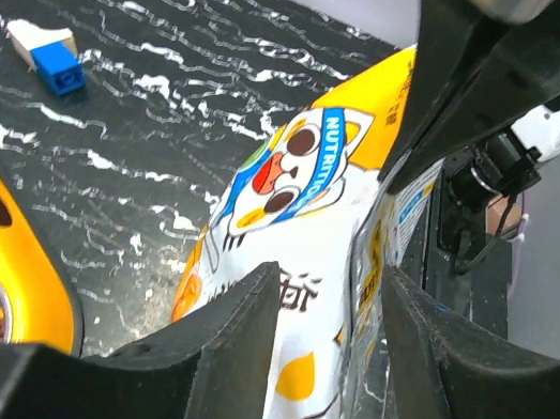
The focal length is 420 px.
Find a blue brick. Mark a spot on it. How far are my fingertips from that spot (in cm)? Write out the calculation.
Where the fingertips would meet: at (329, 273), depth ≈ 14.9 cm
Blue brick: at (58, 66), depth ≈ 43.5 cm
Forward = object depth - fingertip depth = 43.5 - 14.9 = 28.6 cm
Right of the fingertips ≈ -28.9 cm
Down from the fingertips ≈ -18.2 cm
Straight-line distance = √(forward² + right² + down²) = √(28.6² + (-28.9)² + (-18.2)²) = 44.5 cm
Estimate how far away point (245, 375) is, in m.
0.09
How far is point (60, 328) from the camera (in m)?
0.35
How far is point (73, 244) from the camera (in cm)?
39.6
